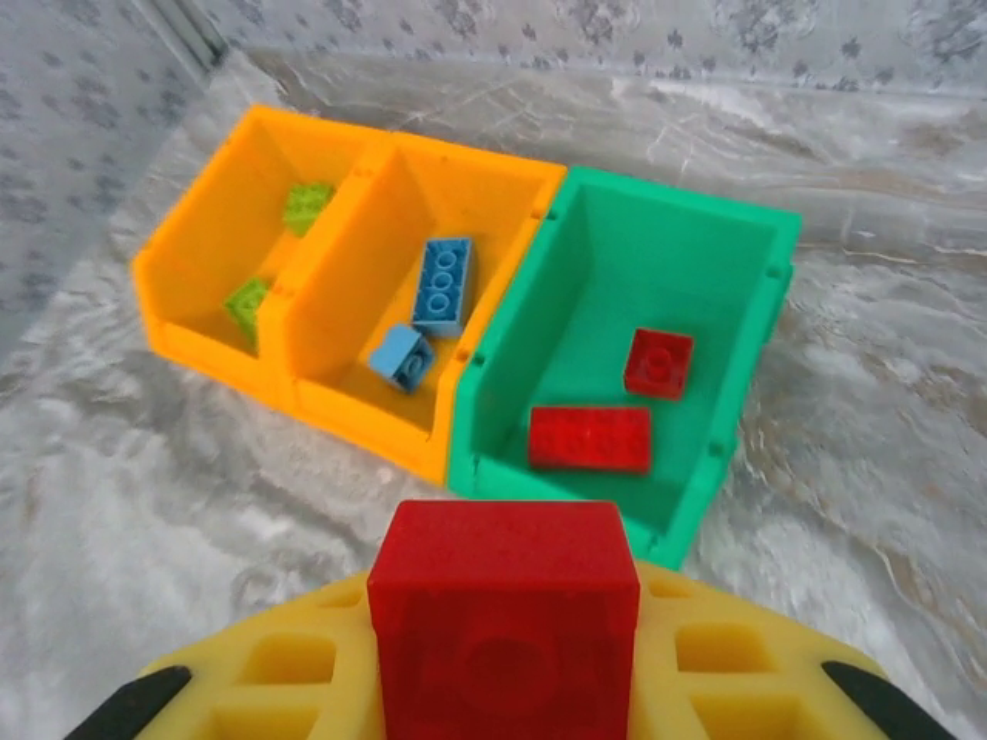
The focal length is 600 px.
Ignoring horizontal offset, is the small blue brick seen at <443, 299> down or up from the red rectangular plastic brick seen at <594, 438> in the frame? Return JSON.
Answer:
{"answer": "up"}
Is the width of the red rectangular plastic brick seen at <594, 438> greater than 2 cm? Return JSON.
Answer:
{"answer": true}
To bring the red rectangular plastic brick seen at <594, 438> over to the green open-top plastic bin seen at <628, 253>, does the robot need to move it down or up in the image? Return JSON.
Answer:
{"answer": "up"}
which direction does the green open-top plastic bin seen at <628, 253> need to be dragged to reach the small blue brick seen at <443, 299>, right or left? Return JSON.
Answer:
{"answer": "left"}
